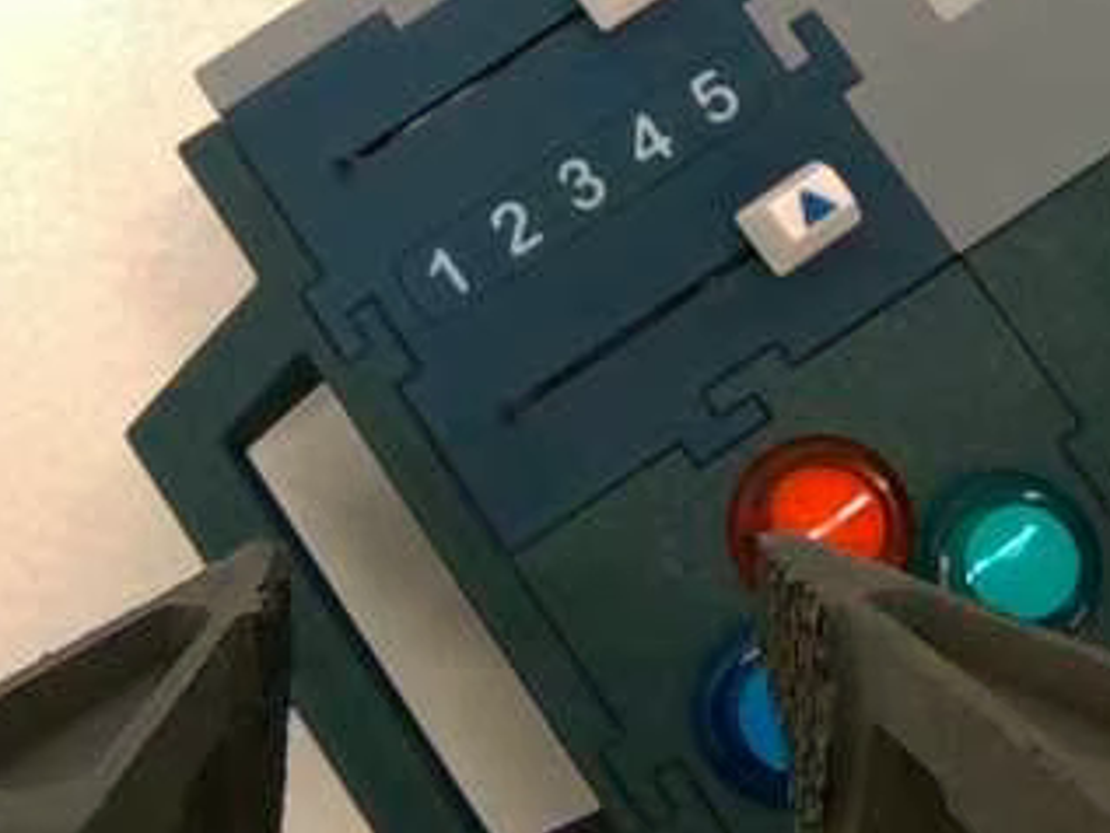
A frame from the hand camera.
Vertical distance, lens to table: 36.5cm.
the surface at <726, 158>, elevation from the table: 8.7cm.
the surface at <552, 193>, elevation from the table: 8.7cm.
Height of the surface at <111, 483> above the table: 0.0cm.
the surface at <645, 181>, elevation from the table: 8.7cm.
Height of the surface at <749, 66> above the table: 8.7cm.
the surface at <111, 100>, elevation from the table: 0.0cm.
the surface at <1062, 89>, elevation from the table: 8.6cm.
